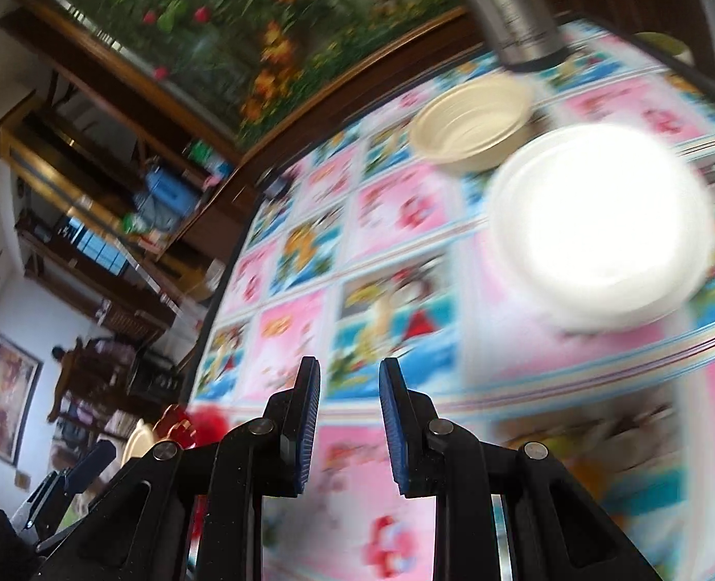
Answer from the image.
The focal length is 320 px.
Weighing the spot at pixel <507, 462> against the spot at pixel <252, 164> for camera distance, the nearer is the spot at pixel <507, 462>.
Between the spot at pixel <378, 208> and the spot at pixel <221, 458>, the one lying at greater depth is the spot at pixel <378, 208>.
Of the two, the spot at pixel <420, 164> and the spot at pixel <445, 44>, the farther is the spot at pixel <445, 44>.
